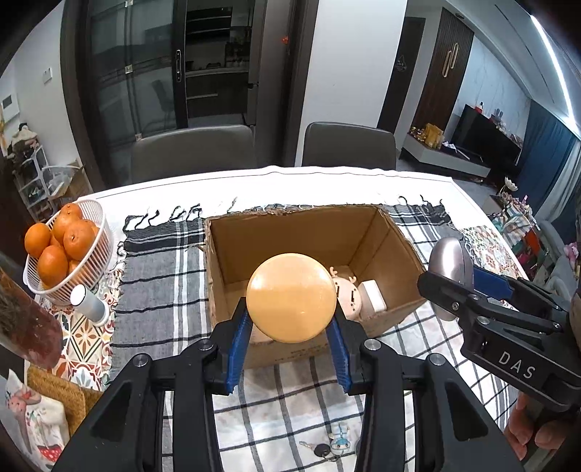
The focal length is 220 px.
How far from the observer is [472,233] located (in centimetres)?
53.6

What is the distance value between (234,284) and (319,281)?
0.275 m

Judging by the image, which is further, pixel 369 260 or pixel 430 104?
pixel 430 104

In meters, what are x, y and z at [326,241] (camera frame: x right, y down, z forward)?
(0.056, -0.008, 0.322)

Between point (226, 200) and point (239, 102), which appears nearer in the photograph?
point (226, 200)

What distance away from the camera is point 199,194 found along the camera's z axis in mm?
497

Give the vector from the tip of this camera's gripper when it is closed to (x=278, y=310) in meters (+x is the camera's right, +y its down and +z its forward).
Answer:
(-0.004, -0.009, -0.043)

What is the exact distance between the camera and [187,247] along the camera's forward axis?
39.3cm

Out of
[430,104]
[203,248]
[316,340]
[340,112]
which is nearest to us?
[316,340]

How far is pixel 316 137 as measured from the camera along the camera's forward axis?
2.078 ft

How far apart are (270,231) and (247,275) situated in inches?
3.88

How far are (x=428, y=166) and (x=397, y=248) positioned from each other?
273.0cm

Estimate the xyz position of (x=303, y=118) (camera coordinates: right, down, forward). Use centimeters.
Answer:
(9.8, -82.3, 125.7)

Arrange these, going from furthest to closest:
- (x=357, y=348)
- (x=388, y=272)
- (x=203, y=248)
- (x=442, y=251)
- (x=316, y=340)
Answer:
(x=203, y=248) → (x=388, y=272) → (x=316, y=340) → (x=442, y=251) → (x=357, y=348)

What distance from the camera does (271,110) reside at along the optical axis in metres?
1.364

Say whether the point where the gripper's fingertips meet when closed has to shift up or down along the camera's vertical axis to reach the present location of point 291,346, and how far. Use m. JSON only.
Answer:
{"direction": "down", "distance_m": 0.055}

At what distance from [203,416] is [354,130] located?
2.590 ft

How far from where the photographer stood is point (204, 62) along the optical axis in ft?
7.225

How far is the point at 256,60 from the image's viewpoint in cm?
107.0

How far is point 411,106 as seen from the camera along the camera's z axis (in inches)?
81.98

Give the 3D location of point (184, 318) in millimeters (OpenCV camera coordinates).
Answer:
(-159, 111, 306)

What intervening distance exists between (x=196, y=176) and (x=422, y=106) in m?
2.776

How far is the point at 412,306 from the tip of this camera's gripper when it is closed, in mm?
153

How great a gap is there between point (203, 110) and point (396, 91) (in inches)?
107.21

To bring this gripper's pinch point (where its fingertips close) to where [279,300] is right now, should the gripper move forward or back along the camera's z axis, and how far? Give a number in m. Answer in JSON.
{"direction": "back", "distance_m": 0.042}

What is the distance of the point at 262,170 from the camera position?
0.585 m

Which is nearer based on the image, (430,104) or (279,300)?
(279,300)
